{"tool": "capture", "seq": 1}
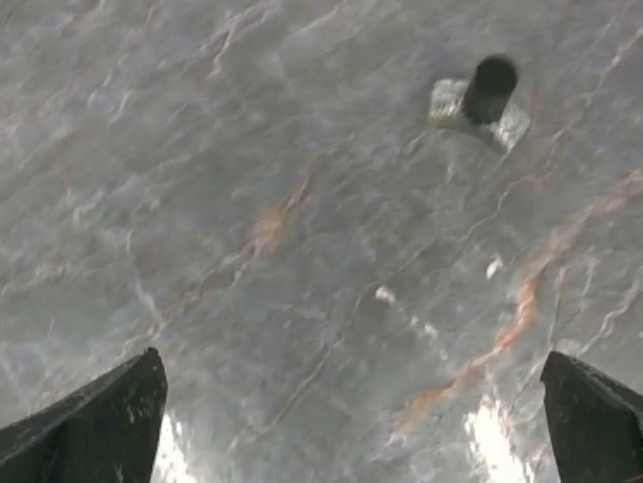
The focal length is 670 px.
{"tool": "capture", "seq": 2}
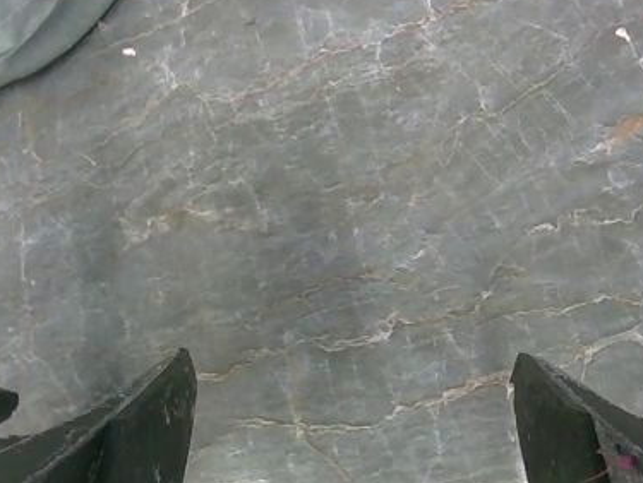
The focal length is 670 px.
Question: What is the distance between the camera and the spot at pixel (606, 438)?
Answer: 9.2 centimetres

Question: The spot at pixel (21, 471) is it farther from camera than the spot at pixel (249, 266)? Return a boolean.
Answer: false

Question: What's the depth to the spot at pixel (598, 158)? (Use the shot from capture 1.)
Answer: 27.8 centimetres

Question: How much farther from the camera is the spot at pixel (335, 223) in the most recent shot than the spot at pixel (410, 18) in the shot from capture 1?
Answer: 5.2 centimetres

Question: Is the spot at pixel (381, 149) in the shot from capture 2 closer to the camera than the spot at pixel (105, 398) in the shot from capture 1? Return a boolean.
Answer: false

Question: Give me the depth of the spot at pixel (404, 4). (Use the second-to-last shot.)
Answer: 29.2 centimetres

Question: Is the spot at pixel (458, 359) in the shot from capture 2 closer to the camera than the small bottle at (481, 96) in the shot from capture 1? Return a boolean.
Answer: false

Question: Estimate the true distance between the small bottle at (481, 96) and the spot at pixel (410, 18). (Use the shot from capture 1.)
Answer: 7.0 centimetres

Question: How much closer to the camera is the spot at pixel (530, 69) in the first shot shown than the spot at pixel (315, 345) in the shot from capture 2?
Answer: 4.7 centimetres

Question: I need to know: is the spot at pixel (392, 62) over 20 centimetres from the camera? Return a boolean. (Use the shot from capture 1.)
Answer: true

